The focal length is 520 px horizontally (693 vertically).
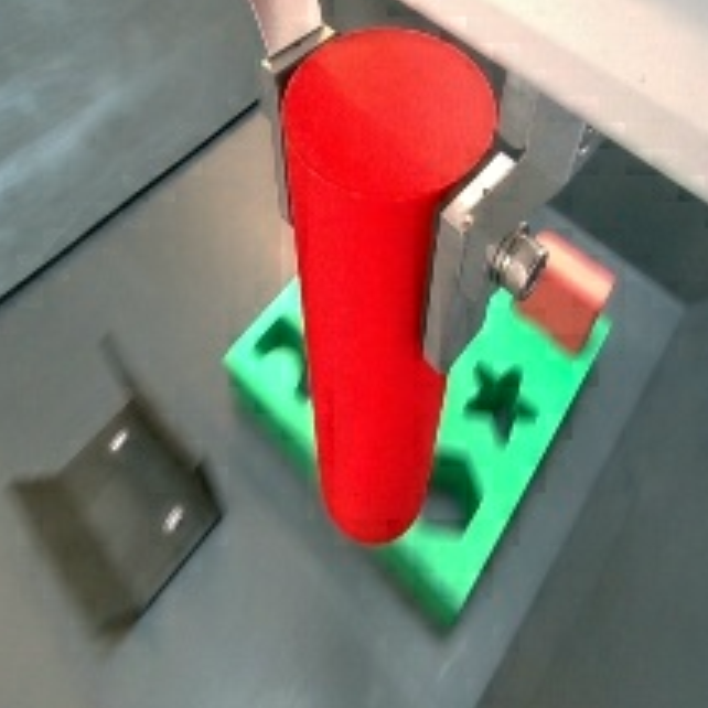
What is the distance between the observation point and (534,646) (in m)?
0.347

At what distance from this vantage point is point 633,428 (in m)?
0.433

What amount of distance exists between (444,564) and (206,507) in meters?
0.187

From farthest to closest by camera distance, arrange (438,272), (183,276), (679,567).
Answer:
(183,276) → (679,567) → (438,272)

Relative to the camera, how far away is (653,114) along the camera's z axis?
6.6cm

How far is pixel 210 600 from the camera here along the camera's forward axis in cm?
38.0

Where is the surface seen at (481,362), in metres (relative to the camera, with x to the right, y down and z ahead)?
(0.102, 0.005, 0.414)

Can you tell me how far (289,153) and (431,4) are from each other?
44 mm

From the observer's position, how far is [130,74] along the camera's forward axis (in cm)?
56.0

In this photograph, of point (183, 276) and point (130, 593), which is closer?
point (130, 593)

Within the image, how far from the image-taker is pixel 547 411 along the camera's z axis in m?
0.394

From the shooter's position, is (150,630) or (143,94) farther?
(143,94)

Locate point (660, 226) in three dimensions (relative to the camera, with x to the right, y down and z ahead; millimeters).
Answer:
(293, -91, 492)

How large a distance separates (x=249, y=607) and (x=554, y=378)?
26.8 centimetres

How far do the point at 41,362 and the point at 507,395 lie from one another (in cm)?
41.7

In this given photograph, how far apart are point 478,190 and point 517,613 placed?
1.093 feet

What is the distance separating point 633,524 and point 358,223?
1.117ft

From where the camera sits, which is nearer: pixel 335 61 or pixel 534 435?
pixel 335 61

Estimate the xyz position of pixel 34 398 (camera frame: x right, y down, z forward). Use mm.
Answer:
(-284, 30, 455)

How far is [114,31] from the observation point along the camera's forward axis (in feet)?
1.814

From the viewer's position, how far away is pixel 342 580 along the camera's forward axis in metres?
0.387

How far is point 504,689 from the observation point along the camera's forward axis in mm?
338

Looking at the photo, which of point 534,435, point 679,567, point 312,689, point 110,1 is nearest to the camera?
point 679,567
